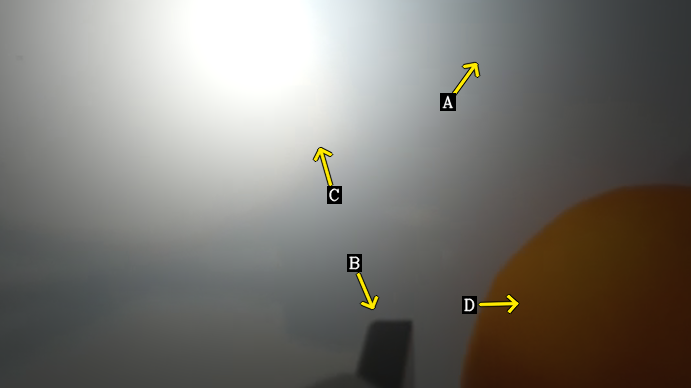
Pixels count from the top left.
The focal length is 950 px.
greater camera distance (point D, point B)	point B
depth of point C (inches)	7.5
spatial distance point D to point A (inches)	1.9
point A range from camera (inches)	6.9
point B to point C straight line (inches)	1.4
